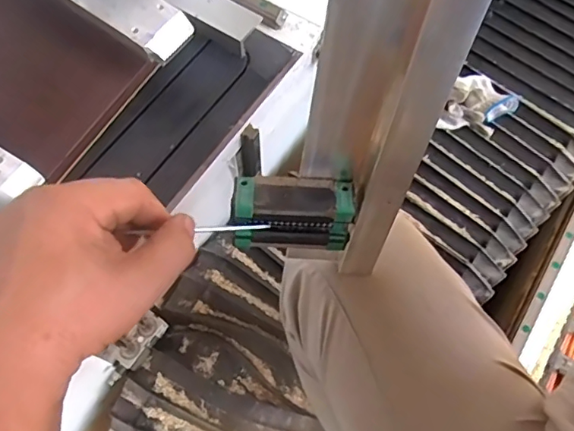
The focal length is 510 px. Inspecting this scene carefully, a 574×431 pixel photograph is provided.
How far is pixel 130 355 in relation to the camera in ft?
2.214

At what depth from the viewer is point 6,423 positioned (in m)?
0.222

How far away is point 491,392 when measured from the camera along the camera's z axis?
1.280 feet

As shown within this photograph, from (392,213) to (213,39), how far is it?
18.15 inches

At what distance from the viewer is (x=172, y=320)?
714 millimetres

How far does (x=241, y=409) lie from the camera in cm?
62.9

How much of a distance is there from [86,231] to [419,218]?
623mm

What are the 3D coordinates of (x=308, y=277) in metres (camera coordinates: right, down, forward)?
(0.018, 0.051, 0.420)

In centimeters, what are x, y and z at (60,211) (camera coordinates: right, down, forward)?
(-11.3, -0.2, 25.2)

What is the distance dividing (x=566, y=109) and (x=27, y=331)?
35.29 inches

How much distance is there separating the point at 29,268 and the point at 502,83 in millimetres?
866

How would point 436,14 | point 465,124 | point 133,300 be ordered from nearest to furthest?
point 436,14 < point 133,300 < point 465,124

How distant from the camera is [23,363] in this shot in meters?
0.233

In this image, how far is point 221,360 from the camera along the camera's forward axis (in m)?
0.661

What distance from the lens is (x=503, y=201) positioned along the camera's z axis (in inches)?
32.07

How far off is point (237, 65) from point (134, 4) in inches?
6.26

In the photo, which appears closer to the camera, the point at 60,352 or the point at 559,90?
the point at 60,352

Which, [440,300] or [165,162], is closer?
[440,300]

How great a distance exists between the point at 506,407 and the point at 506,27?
0.786 m

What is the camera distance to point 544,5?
93.5cm

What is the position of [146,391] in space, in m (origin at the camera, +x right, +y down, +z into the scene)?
(-0.185, 0.231, 0.666)

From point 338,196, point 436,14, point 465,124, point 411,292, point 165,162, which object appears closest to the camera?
point 436,14
